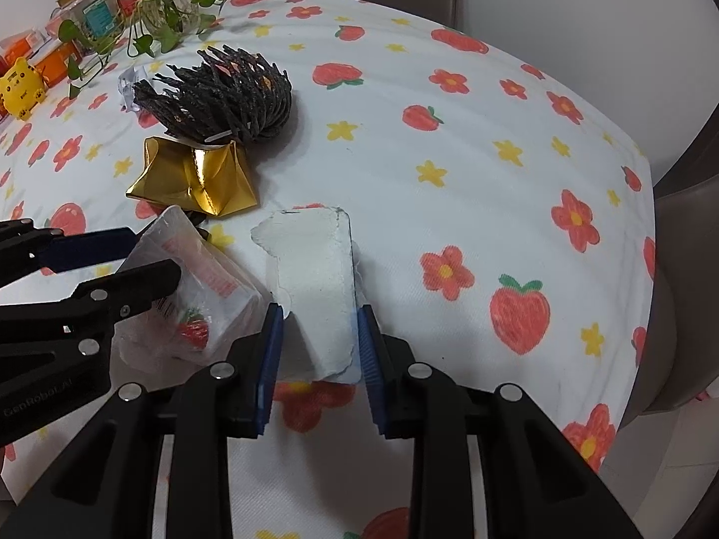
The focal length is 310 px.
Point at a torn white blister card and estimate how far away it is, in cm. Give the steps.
Pixel: (310, 246)
Edge pixels: (298, 209), (317, 379)
Span in the image = √((317 - 298)² + (379 - 209)²) = 171 px
True span ≈ 7.4 cm
Depth = focal length · true span / span in the image = 310 · 7.4 / 171 = 13.4 cm
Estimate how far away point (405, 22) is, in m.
0.33
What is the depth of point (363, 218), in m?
0.20
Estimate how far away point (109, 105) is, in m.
0.31
